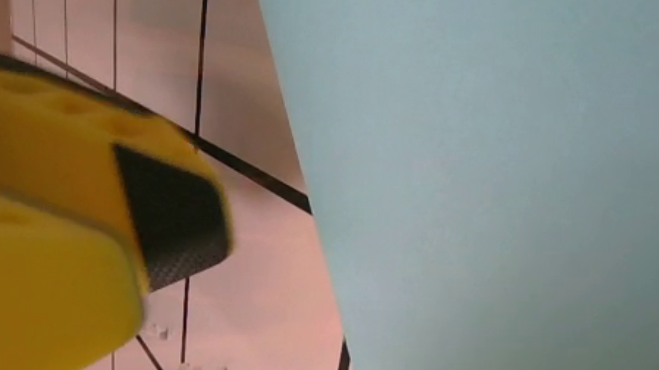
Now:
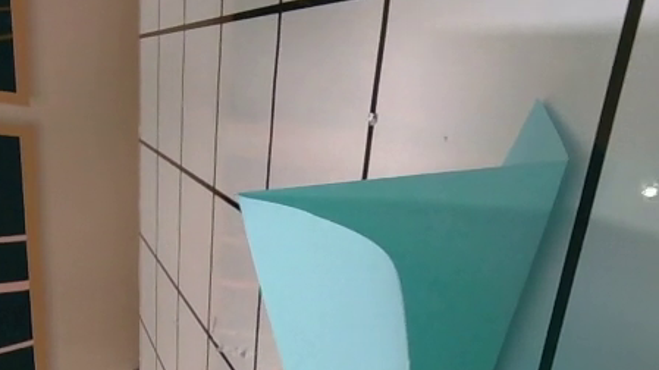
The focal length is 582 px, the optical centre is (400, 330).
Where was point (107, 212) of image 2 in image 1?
out of view
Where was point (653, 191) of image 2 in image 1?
out of view
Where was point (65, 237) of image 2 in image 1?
out of view
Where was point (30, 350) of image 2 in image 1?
out of view
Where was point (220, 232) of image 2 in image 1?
hidden
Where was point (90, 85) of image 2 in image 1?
out of view
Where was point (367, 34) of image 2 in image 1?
out of view
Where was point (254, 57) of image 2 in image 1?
out of view
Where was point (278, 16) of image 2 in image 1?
out of view
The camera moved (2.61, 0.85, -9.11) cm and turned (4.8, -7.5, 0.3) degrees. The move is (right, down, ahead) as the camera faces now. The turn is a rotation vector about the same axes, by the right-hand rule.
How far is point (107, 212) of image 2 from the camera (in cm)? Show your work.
Same point in image 1: out of view, so can't triangulate
Depth by eye: about 65.8 cm
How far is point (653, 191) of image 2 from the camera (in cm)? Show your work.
Same point in image 1: out of view, so can't triangulate
Depth by eye: about 11.1 cm
